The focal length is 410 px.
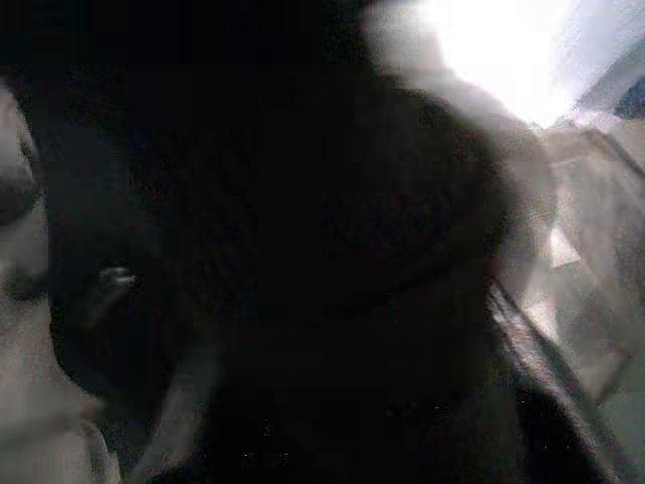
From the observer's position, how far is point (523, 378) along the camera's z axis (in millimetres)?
62

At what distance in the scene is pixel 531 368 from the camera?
0.063 metres

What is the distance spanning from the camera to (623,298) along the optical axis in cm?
84.0

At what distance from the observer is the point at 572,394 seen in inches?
2.41

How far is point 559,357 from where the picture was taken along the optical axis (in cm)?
6.7

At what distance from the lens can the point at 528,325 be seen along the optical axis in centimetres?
7.1

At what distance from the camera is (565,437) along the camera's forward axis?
57mm

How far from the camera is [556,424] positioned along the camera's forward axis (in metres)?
0.058
